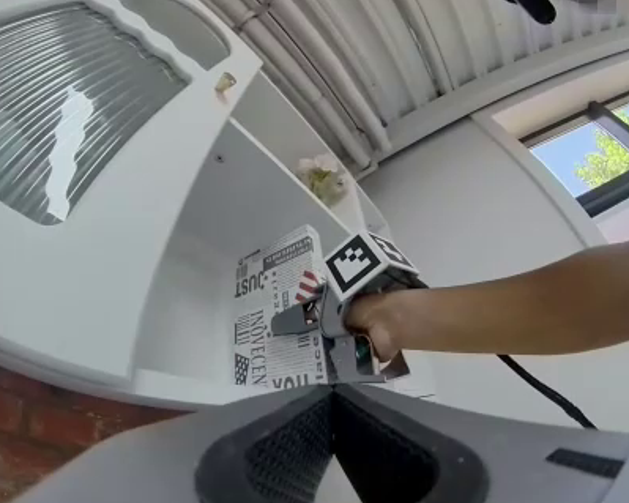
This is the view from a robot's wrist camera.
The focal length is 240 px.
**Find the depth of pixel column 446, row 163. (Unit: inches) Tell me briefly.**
The estimated depth of pixel column 446, row 163 from the camera is 54.5 in.

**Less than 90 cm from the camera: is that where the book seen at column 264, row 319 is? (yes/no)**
yes

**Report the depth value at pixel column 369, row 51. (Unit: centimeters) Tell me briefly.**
Pixel column 369, row 51 sits 132.4 cm from the camera.

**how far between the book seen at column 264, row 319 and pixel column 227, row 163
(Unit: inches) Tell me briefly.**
The book seen at column 264, row 319 and pixel column 227, row 163 are 10.1 in apart.

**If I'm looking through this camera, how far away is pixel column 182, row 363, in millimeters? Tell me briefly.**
Relative to the camera, pixel column 182, row 363 sits at a depth of 330 mm.

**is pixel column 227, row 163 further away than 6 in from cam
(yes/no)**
yes

